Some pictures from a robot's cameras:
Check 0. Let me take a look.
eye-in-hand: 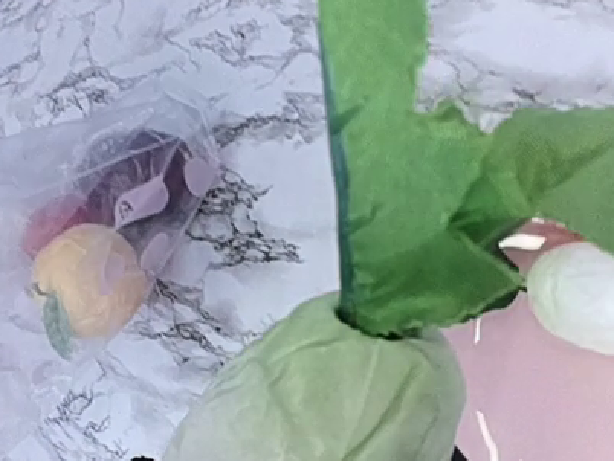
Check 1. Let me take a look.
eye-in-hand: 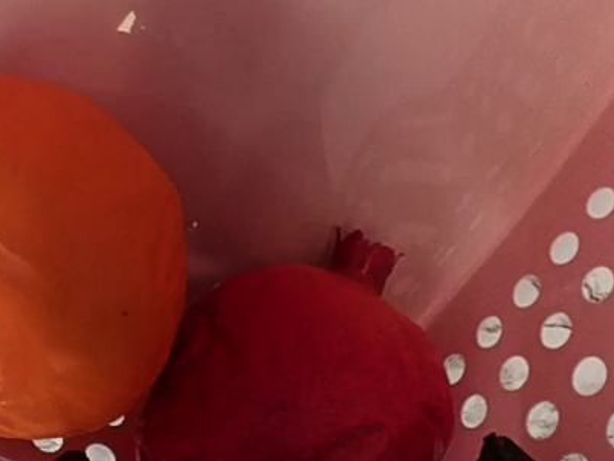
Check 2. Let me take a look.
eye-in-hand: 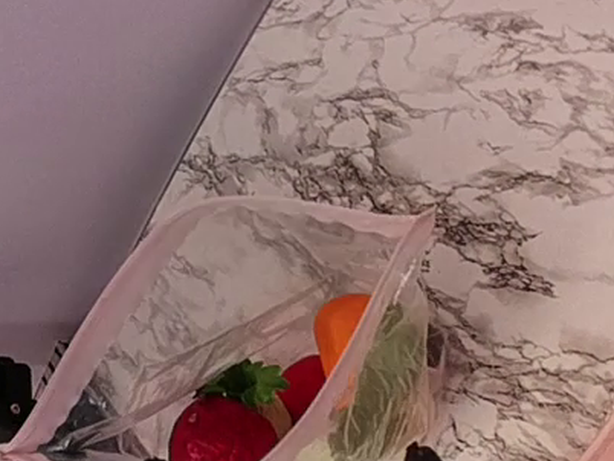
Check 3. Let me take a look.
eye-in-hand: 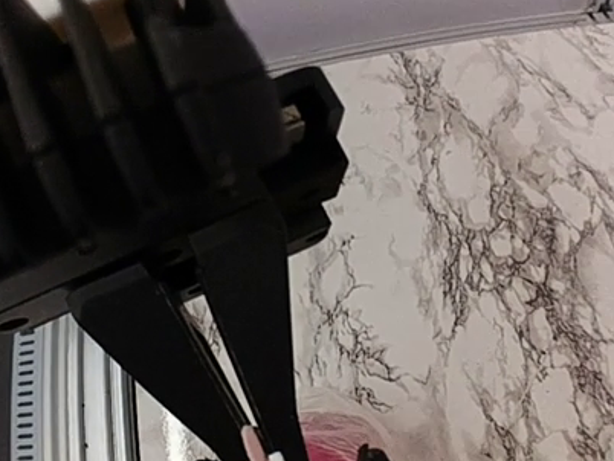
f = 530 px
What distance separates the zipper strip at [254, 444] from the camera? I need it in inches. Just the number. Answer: 4.4
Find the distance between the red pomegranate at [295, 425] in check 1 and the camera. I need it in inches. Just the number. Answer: 3.4
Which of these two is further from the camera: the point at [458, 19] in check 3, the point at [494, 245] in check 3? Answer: point at [458, 19] in check 3
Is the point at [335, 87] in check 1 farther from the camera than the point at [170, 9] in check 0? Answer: No.
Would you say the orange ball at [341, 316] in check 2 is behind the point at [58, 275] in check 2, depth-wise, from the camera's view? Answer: No.
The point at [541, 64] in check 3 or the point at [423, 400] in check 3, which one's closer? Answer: point at [423, 400] in check 3
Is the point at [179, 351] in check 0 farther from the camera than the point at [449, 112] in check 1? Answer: Yes.
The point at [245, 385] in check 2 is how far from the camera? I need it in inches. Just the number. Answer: 12.0
